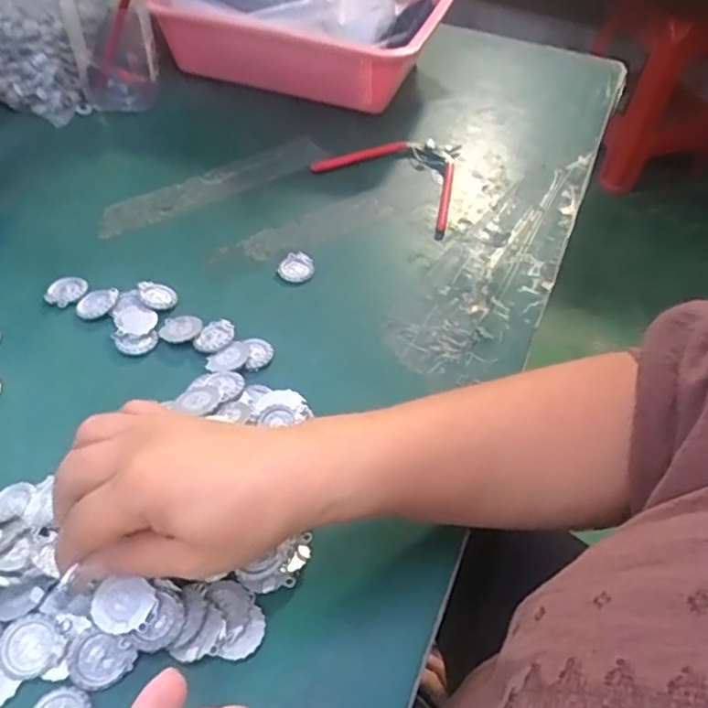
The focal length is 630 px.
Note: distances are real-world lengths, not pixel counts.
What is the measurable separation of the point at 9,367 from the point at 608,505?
1.236 feet

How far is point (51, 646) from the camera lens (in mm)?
299

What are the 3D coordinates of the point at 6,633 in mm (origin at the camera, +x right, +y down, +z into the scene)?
(-165, 133, 300)

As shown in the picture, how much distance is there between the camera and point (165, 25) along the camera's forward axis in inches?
25.18

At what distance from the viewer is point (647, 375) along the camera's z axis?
1.005 ft

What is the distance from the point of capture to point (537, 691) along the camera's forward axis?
215 mm

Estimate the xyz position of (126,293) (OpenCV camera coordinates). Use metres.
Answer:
(-0.166, -0.045, 0.462)

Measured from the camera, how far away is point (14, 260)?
48.5cm

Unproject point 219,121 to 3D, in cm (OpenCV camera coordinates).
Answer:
(-13.5, -23.4, 63.4)

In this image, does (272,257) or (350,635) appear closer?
(350,635)

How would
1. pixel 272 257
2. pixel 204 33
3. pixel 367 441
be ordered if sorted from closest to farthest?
pixel 367 441 → pixel 272 257 → pixel 204 33

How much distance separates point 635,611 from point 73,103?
65.9 cm

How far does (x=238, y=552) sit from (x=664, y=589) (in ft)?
0.530

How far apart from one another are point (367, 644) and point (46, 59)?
23.51 inches

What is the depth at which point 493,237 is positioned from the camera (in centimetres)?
54.2

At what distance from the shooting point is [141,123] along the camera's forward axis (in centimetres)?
63.3

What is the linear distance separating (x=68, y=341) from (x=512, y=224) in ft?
1.229

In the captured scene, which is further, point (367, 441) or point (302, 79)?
point (302, 79)

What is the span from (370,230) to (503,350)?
16.4 centimetres

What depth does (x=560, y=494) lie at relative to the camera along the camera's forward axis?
314 millimetres

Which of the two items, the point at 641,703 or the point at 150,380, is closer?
the point at 641,703

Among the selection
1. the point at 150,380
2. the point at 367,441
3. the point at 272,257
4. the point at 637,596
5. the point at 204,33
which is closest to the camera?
the point at 637,596

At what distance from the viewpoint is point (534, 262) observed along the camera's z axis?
52.5cm
